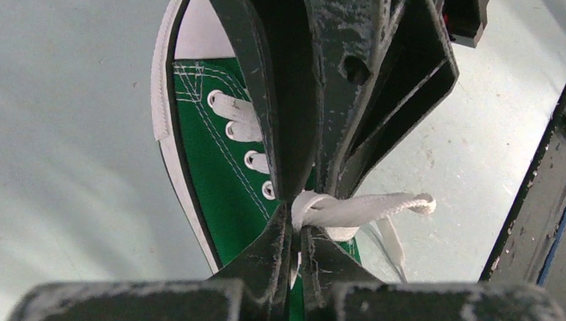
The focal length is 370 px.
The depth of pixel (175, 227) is 20.7 centimetres.
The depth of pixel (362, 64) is 9.4 centimetres.
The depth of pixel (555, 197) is 34.5 centimetres.
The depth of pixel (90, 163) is 19.3 centimetres.
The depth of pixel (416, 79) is 12.5 centimetres.
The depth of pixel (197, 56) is 18.4 centimetres.
